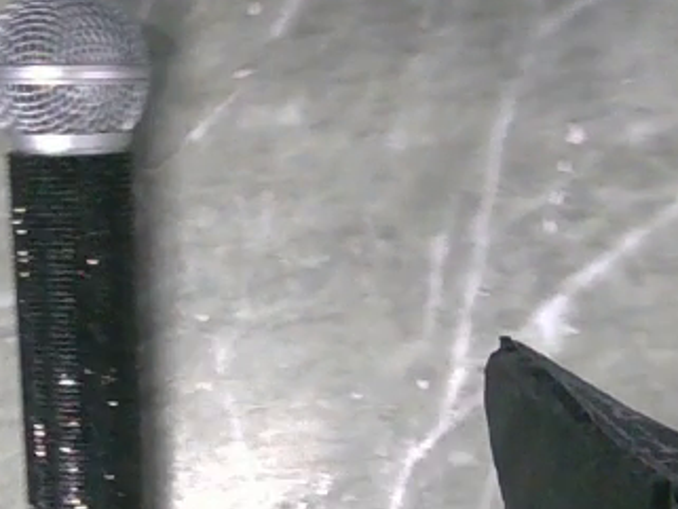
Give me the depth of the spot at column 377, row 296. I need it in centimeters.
~30.9 centimetres
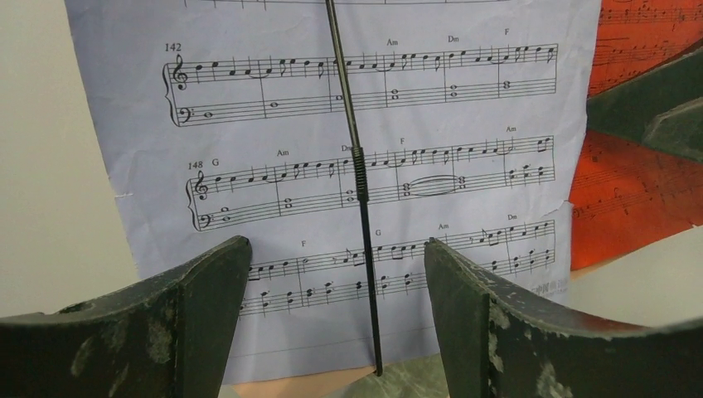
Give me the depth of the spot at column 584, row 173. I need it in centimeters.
~20.3 centimetres
